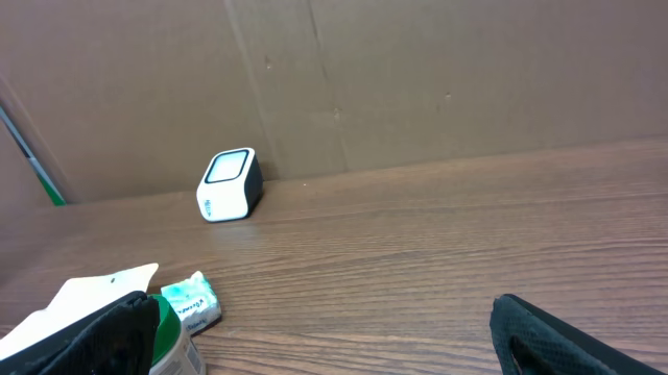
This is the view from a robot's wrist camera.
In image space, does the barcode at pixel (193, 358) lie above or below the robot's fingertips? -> Below.
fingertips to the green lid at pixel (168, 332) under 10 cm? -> No.
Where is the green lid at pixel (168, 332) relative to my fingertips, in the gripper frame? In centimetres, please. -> Left by 12.8 cm, down by 14.2 cm and forward by 11.8 cm.
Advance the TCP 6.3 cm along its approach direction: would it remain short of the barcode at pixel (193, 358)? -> Yes.
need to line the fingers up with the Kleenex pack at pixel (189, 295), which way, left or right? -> Left.
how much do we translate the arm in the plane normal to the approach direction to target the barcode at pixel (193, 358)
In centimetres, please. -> Left by 11.9 cm and down by 18.4 cm.
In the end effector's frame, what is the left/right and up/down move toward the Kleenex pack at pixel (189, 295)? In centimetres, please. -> Left by 16.0 cm and down by 19.6 cm.
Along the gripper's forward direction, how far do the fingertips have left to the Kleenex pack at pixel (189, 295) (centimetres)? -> Approximately 21.9 cm.
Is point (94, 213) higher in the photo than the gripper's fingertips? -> Yes.
